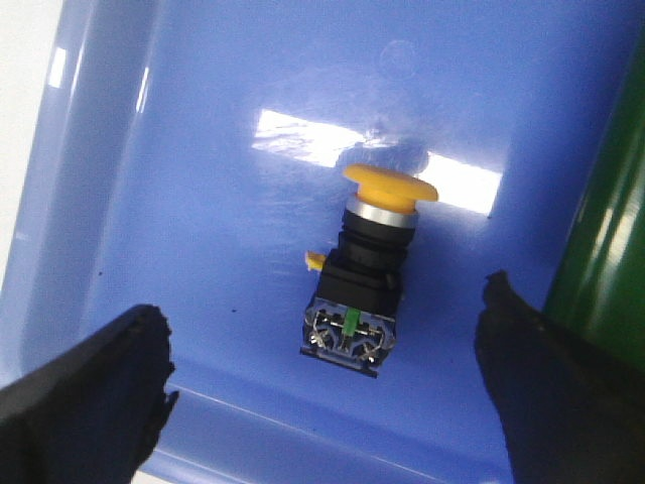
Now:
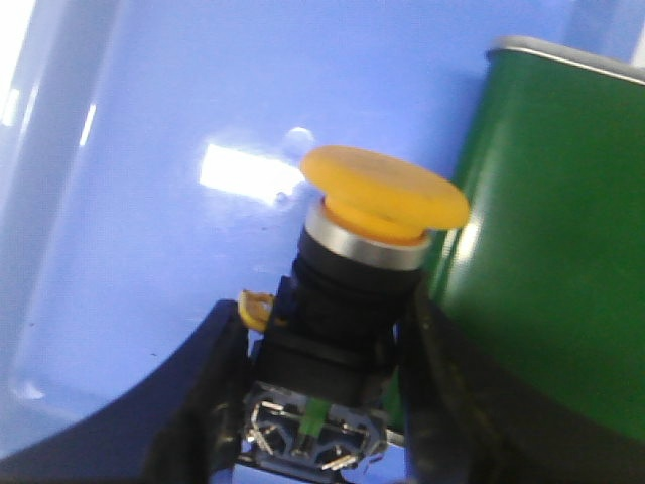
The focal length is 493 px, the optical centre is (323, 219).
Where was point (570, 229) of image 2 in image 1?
out of view
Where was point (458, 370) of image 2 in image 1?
on the gripper
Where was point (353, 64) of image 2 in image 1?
out of view
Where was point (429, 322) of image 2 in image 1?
on the gripper
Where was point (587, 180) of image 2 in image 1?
out of view
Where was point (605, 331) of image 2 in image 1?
out of view
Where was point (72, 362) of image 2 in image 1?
hidden
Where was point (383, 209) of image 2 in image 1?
moved
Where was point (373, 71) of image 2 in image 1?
out of view
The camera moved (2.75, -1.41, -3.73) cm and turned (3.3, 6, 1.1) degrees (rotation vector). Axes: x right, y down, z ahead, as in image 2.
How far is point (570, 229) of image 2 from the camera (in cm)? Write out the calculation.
Same point in image 1: out of view, so can't triangulate
Estimated depth ≈ 18.4 cm
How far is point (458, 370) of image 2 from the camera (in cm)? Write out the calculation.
Same point in image 1: it moves with the camera, so can't triangulate
Estimated depth ≈ 8.5 cm
